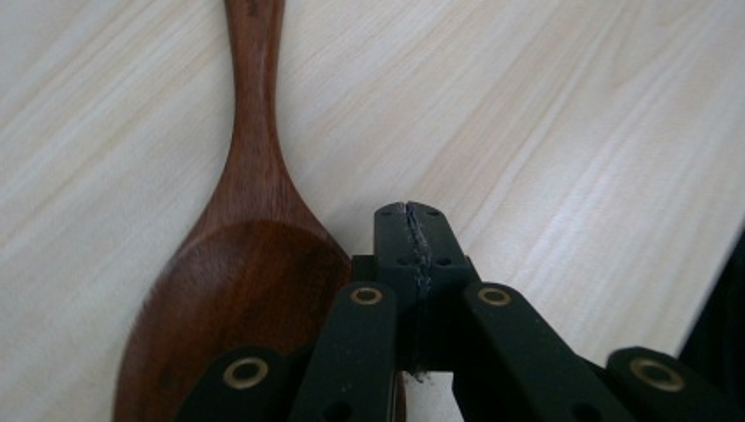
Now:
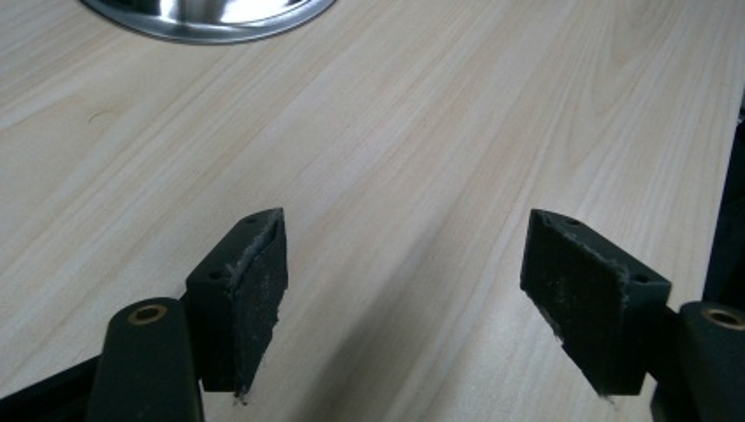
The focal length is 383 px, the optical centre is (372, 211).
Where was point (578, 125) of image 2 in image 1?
[634, 36]
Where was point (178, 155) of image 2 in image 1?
[170, 31]
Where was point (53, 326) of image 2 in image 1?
[41, 199]
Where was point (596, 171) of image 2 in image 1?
[644, 92]
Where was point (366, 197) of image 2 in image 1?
[374, 96]
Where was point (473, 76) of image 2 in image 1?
out of view
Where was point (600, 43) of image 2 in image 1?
out of view
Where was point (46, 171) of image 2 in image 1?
[27, 35]
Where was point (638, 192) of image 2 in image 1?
[689, 121]
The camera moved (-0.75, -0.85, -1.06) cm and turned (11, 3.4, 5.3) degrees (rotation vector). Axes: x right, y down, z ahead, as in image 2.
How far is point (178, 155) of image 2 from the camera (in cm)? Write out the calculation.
Same point in image 1: (170, 31)
Lens distortion: small
Corrected for the turn = (170, 31) rotated by (-11, -3.4, -5.3) degrees = (142, 129)
Parallax in x = 142 − 178 = -36 px
Pixels from centre = 142 − 372 = -230 px
Depth = (focal length × move right − pixels from centre × move ahead) ÷ parallax = (383 × (-0.75) − (-230) × (-1.06)) ÷ (-36) = (-287.25 − 243.8) ÷ (-36) = -531.05 ÷ (-36) = 14.8 cm
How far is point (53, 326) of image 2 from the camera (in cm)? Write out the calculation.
Same point in image 1: (41, 199)
Lens distortion: small
Corrected for the turn = (41, 199) rotated by (-11, -3.4, -5.3) degrees = (-5, 309)
Parallax in x = -5 − 53 = -58 px
Pixels from centre = -5 − 372 = -377 px
Depth = (focal length × move right − pixels from centre × move ahead) ÷ parallax = (383 × (-0.75) − (-377) × (-1.06)) ÷ (-58) = (-287.25 − 399.62) ÷ (-58) = -686.87 ÷ (-58) = 11.8 cm
